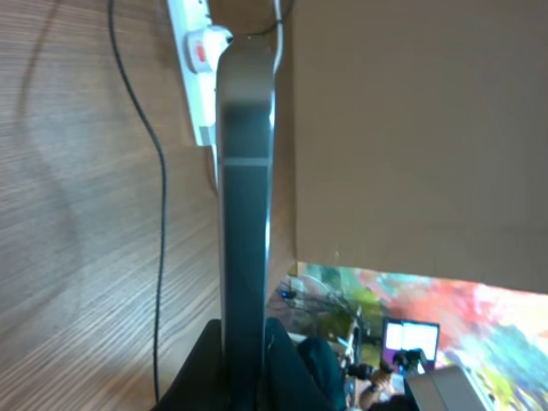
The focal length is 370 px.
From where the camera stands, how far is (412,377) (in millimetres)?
159

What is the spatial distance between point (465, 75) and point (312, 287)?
77.66 inches

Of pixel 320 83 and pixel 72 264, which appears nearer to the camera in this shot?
pixel 72 264

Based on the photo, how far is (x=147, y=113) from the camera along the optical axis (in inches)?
16.25

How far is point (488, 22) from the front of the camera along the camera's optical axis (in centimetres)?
71.4

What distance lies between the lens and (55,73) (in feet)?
0.979

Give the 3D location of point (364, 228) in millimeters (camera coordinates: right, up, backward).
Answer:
(217, -57, -915)

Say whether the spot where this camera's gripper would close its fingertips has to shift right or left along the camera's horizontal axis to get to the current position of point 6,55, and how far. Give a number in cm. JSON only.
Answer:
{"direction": "left", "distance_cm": 19.2}

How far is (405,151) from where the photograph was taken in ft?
2.722

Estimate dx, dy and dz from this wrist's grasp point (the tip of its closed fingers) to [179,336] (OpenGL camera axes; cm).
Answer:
(-12.5, -15.2, -42.0)

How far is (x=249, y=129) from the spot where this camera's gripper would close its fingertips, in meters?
0.059

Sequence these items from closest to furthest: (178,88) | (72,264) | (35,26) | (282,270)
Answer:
(35,26) < (72,264) < (178,88) < (282,270)

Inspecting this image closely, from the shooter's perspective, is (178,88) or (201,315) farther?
(201,315)

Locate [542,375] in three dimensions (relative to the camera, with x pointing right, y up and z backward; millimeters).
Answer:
(1612, -1022, -2342)

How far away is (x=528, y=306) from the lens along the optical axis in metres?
2.259

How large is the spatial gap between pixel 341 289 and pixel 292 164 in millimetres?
1773

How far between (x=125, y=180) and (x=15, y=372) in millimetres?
200

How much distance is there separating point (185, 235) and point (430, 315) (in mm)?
2290

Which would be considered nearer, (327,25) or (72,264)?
(72,264)

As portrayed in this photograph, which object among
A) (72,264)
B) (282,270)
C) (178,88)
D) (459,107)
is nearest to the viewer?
(72,264)

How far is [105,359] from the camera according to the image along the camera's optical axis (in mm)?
382

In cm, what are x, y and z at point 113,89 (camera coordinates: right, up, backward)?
(-16.2, 11.7, -36.1)

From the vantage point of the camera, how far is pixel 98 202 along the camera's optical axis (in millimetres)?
355

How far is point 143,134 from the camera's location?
40.8cm

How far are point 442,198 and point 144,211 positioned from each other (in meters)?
0.660

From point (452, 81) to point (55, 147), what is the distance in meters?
0.735

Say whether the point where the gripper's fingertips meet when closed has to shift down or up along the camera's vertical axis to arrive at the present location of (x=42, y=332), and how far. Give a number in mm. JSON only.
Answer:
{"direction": "down", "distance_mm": 78}
